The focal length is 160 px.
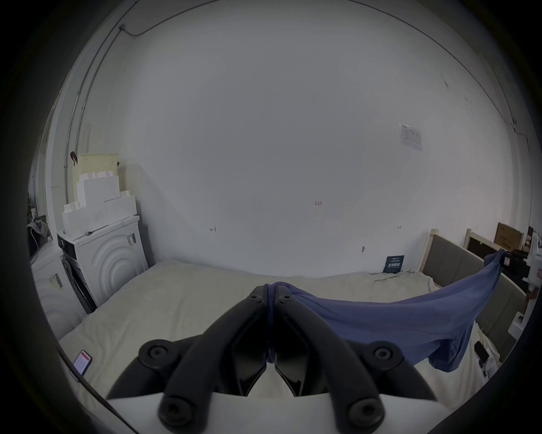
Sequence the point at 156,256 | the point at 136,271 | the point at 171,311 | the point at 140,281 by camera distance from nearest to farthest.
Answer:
the point at 171,311
the point at 140,281
the point at 136,271
the point at 156,256

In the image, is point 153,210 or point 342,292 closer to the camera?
point 342,292

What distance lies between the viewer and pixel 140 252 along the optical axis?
91.5cm

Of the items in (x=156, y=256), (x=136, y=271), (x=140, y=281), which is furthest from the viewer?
(x=156, y=256)

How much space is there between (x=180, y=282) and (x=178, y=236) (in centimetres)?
37.3

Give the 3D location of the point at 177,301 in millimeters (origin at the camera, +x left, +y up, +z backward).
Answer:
(467, -418, -639)

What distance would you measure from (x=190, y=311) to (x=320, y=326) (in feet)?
2.513

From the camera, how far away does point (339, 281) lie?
34.70 inches

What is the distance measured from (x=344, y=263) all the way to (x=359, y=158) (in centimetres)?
66.2

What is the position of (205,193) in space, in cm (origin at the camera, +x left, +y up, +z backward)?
(40.8, 15.0, -93.7)

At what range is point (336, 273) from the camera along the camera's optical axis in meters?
0.977

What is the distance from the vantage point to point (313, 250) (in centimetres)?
95.5

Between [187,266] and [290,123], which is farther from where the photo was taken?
[187,266]

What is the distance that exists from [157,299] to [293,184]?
3.164 feet

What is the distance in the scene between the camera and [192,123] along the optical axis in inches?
32.86

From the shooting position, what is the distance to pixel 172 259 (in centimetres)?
104.7

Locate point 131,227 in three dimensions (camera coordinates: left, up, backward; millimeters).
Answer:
(982, -71, -837)

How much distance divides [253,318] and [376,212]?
1.041 meters

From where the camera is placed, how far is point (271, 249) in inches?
38.47

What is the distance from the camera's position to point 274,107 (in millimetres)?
778

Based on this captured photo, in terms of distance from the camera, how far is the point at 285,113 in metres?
0.783

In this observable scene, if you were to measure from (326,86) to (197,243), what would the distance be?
1316mm
